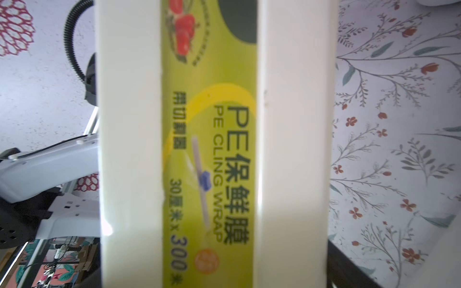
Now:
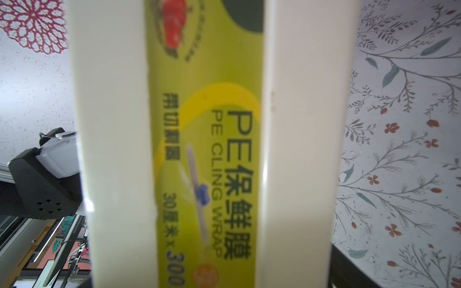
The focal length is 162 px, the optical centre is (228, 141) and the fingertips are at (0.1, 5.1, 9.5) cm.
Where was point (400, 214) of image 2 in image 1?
[360, 198]
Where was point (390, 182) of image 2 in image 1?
[351, 170]
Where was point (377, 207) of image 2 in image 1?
[342, 194]
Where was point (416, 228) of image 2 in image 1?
[373, 208]
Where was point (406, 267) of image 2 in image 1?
[367, 245]
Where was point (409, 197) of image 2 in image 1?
[367, 182]
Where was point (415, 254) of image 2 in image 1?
[373, 232]
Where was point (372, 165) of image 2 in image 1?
[337, 156]
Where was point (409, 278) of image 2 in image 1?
[369, 254]
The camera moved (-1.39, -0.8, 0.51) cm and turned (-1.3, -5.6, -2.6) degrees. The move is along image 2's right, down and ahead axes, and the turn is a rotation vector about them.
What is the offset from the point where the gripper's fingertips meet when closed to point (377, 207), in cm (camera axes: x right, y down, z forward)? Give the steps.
In image 1: (342, 194)
Lens distortion: small
Without the rotation = (342, 194) rotated by (1.3, 5.6, 2.6) degrees = (364, 200)
Shift in x = 364 − 377 = -13 px
Pixels from centre = 364 − 228 = 136 px
Depth = (focal length × move right − pixels from centre × move ahead) ÷ shift = (162 × (-1.39) − 136 × 0.51) ÷ (-13) = (-225.18 − 69.36) ÷ (-13) = -294.54 ÷ (-13) = 22.7 cm
Right of the camera ≈ 21.0 cm
Down from the camera ≈ 8.7 cm
From the fingertips = (right, down, depth) − fingertips = (21.0, 8.7, 22.7) − (0.1, 5.1, 9.5) = (20.9, 3.6, 13.2) cm
Between the fingers? no
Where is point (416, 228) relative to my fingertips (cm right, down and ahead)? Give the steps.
In image 1: (373, 208)
Lens distortion: small
Without the rotation = (373, 208) rotated by (1.3, 5.6, 2.6) degrees = (399, 218)
Shift in x = 399 − 416 = -17 px
Pixels from centre = 399 − 228 = 171 px
Depth = (focal length × move right − pixels from centre × move ahead) ÷ shift = (162 × (-1.39) − 171 × 0.51) ÷ (-17) = (-225.18 − 87.21) ÷ (-17) = -312.39 ÷ (-17) = 18.4 cm
Right of the camera ≈ 21.5 cm
Down from the camera ≈ 9.3 cm
From the fingertips = (right, down, depth) − fingertips = (21.5, 9.3, 18.4) − (0.1, 5.1, 9.5) = (21.4, 4.2, 8.9) cm
Between the fingers? no
